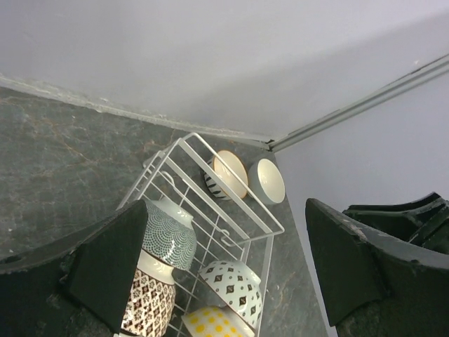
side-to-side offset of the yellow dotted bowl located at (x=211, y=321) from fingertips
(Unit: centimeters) With respect to the gripper tips, the lateral displacement of the yellow dotted bowl located at (x=211, y=321) is 1.9 cm left.
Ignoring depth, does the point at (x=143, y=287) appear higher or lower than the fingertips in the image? The point at (x=143, y=287) is lower in the image.
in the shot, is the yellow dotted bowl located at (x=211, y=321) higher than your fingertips No.
